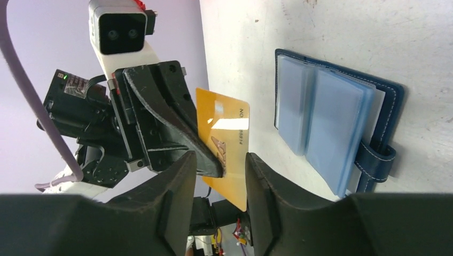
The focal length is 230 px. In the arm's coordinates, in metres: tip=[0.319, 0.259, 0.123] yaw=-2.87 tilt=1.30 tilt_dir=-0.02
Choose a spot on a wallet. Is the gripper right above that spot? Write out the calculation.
Wallet: at (338, 103)
Where the gripper would land: (347, 131)
Gap right in the picture ≈ -0.018 m
Gap up in the picture ≈ 0.013 m
Picture right, in the arm's axes = (cos(yaw), sin(yaw)) = (cos(-2.87), sin(-2.87)) = (-0.963, -0.268)
Picture up, in the arm's axes = (-sin(yaw), cos(yaw)) = (0.268, -0.963)
Move = gap right × picture right + gap up × picture up = -0.018 × (-0.963, -0.268) + 0.013 × (0.268, -0.963) = (0.021, -0.008) m
Target = tip + move = (0.319, 0.259) + (0.021, -0.008) = (0.340, 0.251) m
Length of the move = √(0.021² + (-0.008)²) = 0.022 m
Lined up (within 0.02 m)? 0.022 ≥ 0.02, so no
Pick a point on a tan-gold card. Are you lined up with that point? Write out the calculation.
Tan-gold card: at (222, 111)
Where the gripper would land: (347, 131)
Gap right in the picture ≈ -0.023 m
Gap up in the picture ≈ 0.019 m
Picture right, in the arm's axes = (cos(yaw), sin(yaw)) = (cos(-2.87), sin(-2.87)) = (-0.963, -0.268)
Picture up, in the arm's axes = (-sin(yaw), cos(yaw)) = (0.268, -0.963)
Move = gap right × picture right + gap up × picture up = -0.023 × (-0.963, -0.268) + 0.019 × (0.268, -0.963) = (0.027, -0.012) m
Target = tip + move = (0.319, 0.259) + (0.027, -0.012) = (0.346, 0.247) m
Length of the move = √(0.027² + (-0.012)²) = 0.030 m
Lined up (within 0.02 m)? 0.030 ≥ 0.02, so no
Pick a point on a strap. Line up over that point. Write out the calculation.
Strap: at (373, 162)
Where the gripper would land: (347, 131)
Gap right in the picture ≈ 0.028 m
Gap up in the picture ≈ -0.008 m
Picture right, in the arm's axes = (cos(yaw), sin(yaw)) = (cos(-2.87), sin(-2.87)) = (-0.963, -0.268)
Picture up, in the arm's axes = (-sin(yaw), cos(yaw)) = (0.268, -0.963)
Move = gap right × picture right + gap up × picture up = 0.028 × (-0.963, -0.268) + (-0.008) × (0.268, -0.963) = (-0.029, 0.000) m
Target = tip + move = (0.319, 0.259) + (-0.029, 0.000) = (0.290, 0.259) m
Length of the move = √((-0.029)² + 0.000²) = 0.029 m
Lined up to begin with (within 0.02 m)? 0.029 ≥ 0.02, so no
